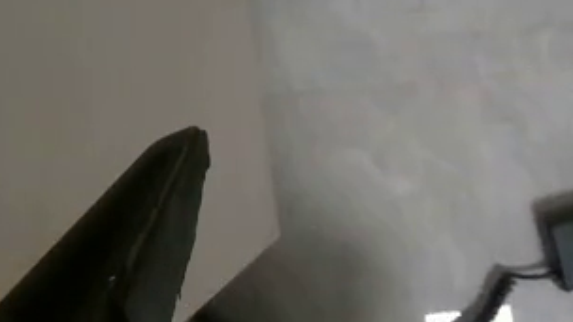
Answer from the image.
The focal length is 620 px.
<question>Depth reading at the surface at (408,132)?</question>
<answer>77.9 cm</answer>
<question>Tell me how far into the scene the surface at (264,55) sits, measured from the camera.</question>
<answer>79.7 cm</answer>
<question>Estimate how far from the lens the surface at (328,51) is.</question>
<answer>78.6 cm</answer>
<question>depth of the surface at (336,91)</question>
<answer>78.8 cm</answer>
